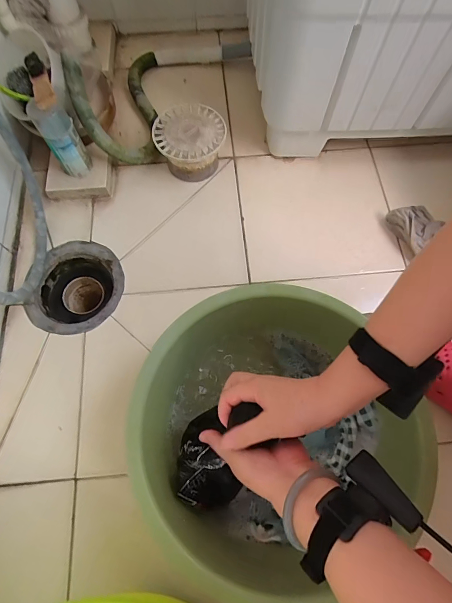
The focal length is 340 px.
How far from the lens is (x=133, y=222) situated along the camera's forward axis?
2.368ft

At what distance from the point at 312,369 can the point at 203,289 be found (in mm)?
242

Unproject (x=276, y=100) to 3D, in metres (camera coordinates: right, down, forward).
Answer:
(0.092, -0.364, 0.611)

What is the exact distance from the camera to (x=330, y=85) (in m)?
0.57

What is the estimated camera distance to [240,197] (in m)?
0.70

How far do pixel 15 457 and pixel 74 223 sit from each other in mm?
433

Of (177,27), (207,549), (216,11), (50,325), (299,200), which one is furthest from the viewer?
(177,27)

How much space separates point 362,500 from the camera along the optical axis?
12.21 inches

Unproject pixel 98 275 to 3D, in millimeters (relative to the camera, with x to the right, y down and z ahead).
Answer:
(-270, -55, 719)

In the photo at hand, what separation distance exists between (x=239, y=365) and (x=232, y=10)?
3.008ft

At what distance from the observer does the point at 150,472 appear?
0.41m

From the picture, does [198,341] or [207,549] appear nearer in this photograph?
[207,549]

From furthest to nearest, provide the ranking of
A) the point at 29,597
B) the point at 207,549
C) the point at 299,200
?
the point at 299,200 > the point at 29,597 > the point at 207,549

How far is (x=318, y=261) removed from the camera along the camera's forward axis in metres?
0.66

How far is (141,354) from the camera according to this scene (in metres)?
0.59

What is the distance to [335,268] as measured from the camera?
0.66 metres

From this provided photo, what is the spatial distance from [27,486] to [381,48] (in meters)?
0.86

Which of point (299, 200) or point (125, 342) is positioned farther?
point (299, 200)

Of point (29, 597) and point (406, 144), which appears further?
point (406, 144)

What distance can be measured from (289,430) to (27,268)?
57.3 cm

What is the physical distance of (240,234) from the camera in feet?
2.23

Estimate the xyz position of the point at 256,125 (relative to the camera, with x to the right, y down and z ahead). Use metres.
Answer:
(0.083, -0.473, 0.909)

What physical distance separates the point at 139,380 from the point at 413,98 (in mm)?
677
